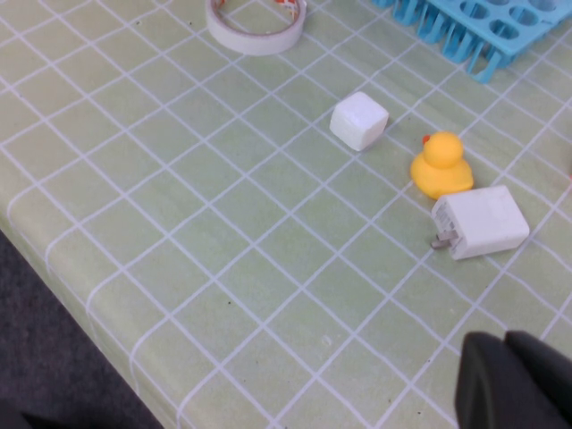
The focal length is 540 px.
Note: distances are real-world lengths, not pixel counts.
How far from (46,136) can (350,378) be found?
303 millimetres

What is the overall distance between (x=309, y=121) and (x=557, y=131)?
230 mm

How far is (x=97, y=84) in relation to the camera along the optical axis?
18.68 inches

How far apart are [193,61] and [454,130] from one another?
9.72 inches

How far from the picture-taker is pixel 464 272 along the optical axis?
16.21 inches

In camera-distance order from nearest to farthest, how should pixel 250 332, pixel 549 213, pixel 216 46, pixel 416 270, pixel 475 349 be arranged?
pixel 475 349 < pixel 250 332 < pixel 416 270 < pixel 549 213 < pixel 216 46

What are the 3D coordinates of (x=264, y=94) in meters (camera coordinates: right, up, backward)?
(-0.014, 0.115, -0.491)

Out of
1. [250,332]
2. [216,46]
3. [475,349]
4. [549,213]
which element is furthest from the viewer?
[216,46]

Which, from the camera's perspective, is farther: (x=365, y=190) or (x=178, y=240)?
(x=365, y=190)

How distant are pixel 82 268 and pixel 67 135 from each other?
0.122 meters

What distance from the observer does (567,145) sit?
0.494 metres

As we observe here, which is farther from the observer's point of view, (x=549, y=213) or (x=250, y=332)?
(x=549, y=213)

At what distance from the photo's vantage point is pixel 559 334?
15.50 inches

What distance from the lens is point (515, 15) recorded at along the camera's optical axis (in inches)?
20.15

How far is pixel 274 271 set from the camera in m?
0.397

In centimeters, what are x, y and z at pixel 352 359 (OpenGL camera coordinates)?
(5.0, -9.5, -36.8)

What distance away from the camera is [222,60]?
19.96 inches

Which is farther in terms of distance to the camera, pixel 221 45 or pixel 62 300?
pixel 221 45

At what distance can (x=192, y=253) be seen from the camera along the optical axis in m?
0.398

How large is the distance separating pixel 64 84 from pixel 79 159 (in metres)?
0.084

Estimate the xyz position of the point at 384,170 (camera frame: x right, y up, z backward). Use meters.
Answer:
(0.090, 0.043, -0.458)

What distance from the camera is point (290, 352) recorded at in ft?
1.204

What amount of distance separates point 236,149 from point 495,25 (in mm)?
270
